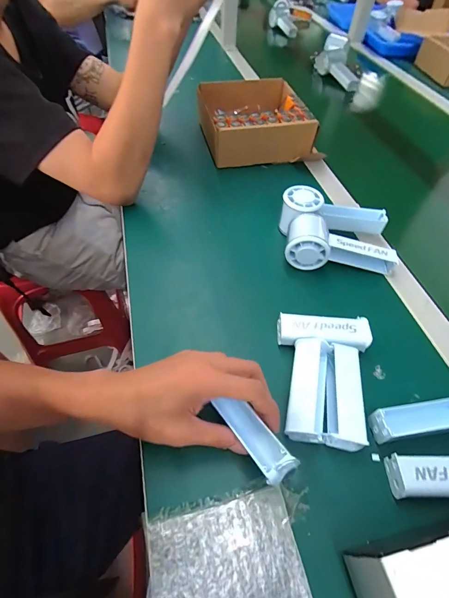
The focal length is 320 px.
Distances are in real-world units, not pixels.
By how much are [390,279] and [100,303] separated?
98.0 centimetres

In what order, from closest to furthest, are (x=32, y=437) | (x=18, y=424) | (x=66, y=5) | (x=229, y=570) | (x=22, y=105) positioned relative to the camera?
(x=229, y=570) → (x=18, y=424) → (x=22, y=105) → (x=32, y=437) → (x=66, y=5)

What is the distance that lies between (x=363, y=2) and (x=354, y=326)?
1.184m

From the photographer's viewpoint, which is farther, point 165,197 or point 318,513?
point 165,197

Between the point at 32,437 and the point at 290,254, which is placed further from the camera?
the point at 32,437

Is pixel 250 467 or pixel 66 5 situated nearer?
pixel 250 467

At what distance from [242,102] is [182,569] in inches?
31.07

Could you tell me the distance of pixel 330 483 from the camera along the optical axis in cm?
29.7

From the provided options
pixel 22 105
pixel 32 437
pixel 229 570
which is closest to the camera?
pixel 229 570

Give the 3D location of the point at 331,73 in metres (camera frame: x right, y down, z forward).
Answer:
(0.286, -0.604, 0.864)

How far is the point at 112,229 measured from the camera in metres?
0.785

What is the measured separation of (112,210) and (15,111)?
420 mm

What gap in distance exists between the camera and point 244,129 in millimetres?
553

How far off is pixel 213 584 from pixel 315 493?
4.30 inches

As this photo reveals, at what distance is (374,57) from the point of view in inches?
40.76

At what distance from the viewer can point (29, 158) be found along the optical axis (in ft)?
1.451

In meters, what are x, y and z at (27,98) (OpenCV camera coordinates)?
(-0.251, -0.257, 0.413)

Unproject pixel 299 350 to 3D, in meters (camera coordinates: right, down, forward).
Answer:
(0.082, 0.057, 0.355)

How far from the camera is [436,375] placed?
0.382m

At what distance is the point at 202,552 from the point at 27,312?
1226 mm

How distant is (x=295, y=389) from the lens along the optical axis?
32.5 cm

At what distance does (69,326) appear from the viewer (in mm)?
1226

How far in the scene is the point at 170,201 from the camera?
0.539 metres
